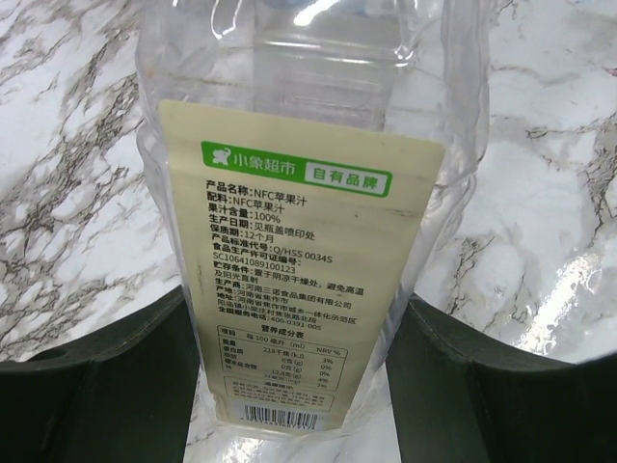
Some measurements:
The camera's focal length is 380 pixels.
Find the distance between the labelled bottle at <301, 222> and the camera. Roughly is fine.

7 centimetres

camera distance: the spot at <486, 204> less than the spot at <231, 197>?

no

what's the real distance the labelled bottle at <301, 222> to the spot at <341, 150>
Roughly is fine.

2 centimetres

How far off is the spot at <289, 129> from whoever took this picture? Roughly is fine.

6 centimetres

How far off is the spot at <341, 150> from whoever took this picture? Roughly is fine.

6 centimetres

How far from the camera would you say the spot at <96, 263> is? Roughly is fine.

27 centimetres

